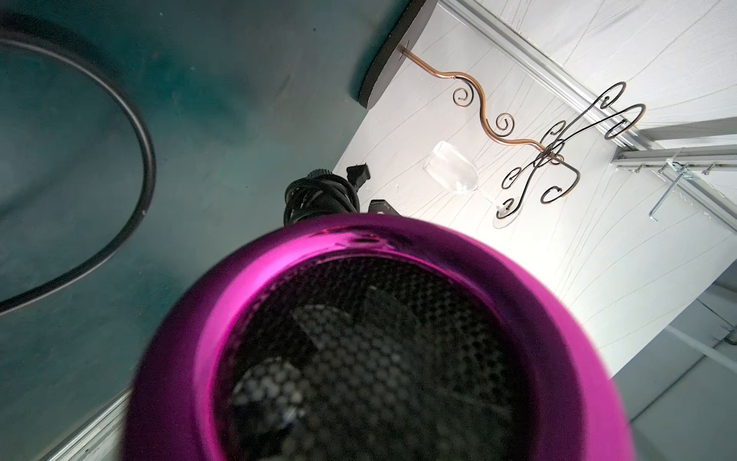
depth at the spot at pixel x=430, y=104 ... 0.638 m
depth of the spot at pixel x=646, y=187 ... 0.632 m
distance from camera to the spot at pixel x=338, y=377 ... 0.065 m
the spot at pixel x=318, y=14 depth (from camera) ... 0.195 m
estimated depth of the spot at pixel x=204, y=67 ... 0.133 m
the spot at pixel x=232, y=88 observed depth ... 0.160 m
